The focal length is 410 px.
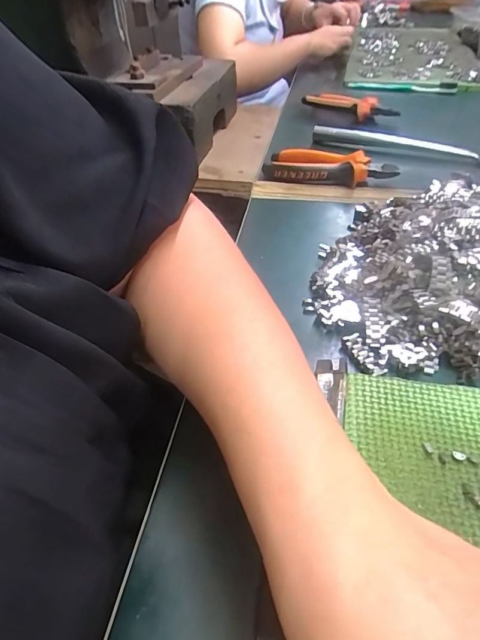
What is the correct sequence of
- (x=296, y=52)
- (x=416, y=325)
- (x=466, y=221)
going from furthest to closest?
(x=296, y=52)
(x=466, y=221)
(x=416, y=325)

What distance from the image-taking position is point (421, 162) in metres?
0.544

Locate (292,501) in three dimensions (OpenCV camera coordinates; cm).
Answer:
(1.8, 6.1, 13.6)

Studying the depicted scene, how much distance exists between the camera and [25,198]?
17.6 cm

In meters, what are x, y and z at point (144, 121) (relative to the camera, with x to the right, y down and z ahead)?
(-0.052, -0.107, 0.219)

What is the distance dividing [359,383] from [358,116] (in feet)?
1.791

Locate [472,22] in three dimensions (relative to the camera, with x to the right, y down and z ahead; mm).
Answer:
(584, -748, 1022)

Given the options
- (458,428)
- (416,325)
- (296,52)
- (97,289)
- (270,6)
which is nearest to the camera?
(97,289)

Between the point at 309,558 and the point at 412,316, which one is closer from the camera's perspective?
the point at 309,558

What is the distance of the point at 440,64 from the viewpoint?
2.881 feet

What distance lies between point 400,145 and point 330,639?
56.2cm

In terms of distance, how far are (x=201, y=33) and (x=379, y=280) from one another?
89.1 cm

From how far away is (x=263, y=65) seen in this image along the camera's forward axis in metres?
0.955

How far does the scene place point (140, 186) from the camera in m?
0.215

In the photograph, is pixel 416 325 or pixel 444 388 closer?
pixel 444 388

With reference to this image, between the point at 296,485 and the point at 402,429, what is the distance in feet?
0.403

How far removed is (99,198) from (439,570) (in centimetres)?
20.4

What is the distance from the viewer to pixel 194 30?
93.9cm

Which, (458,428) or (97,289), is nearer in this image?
(97,289)

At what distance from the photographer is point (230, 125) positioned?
0.690 meters

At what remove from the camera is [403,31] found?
1.291 metres

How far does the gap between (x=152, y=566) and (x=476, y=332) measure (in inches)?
9.44

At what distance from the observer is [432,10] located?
154.6 centimetres
